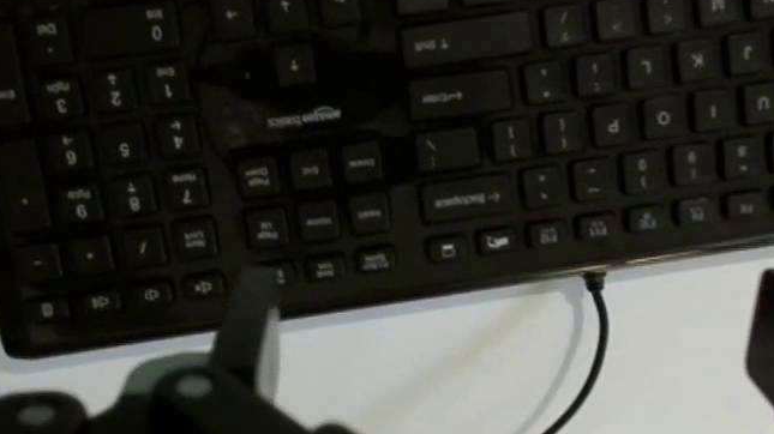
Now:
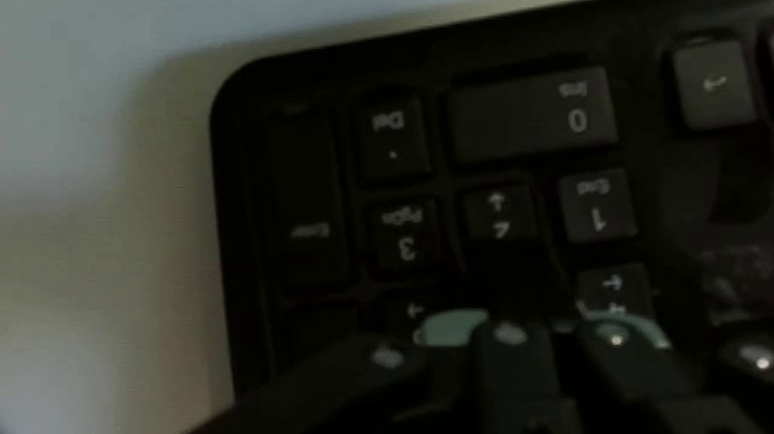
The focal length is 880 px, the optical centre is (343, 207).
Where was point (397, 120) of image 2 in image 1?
[52, 29]
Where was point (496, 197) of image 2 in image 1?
[111, 76]
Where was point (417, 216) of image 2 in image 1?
[66, 87]
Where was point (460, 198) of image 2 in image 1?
[93, 76]
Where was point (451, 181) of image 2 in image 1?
[87, 66]
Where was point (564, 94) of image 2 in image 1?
[149, 16]
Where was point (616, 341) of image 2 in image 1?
on the gripper
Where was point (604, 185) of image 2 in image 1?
[171, 71]
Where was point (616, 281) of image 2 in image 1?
[177, 124]
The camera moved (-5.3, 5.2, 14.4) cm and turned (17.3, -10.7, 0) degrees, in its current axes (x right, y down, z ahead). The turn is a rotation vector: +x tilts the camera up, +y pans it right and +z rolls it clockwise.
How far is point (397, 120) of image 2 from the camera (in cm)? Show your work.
In image 1: (52, 29)
Lens distortion: small
With the camera's turn undone = (52, 29) rotated by (-17.3, 10.7, 0) degrees = (229, 300)
Parallax in y = 300 − 120 = 180 px
Pixels from centre = 300 − 207 = 93 px
Depth = (focal length × move down − pixels from centre × move ahead) ÷ parallax = (880 × 5.2 − 93 × 14.4) ÷ 180 = (4576 − 1339.2) ÷ 180 = 3236.8 ÷ 180 = 18.0 cm
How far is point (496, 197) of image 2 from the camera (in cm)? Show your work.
In image 1: (111, 76)
Lens distortion: small
With the camera's turn undone = (111, 76) rotated by (-17.3, 10.7, 0) degrees = (281, 344)
Parallax in x = 281 − 496 = -215 px
Pixels from centre = 281 − 343 = -62 px
Depth = (focal length × move right − pixels from centre × move ahead) ÷ parallax = (880 × (-5.3) − (-62) × 14.4) ÷ (-215) = (-4664 − (-892.8)) ÷ (-215) = -3771.2 ÷ (-215) = 17.5 cm
